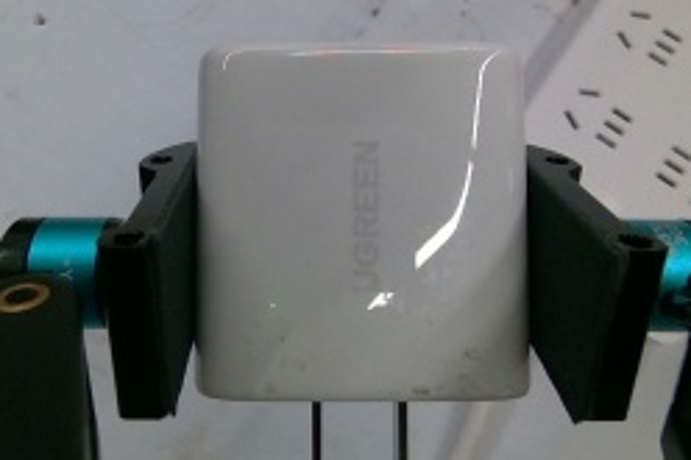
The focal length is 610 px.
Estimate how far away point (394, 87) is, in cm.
9.4
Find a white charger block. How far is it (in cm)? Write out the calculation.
Location: (360, 163)
Opposite edges: (363, 48), (363, 400)
Size in pixels = 400 - 48 = 352 px
Actual size ~ 5.4 cm
Depth = focal length * actual size / size in pixels = 610 * 5.4 / 352 = 9.4 cm
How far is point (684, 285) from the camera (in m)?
0.08
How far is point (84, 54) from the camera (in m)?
0.27
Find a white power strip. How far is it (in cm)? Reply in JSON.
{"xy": [686, 79], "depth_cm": 23.0}
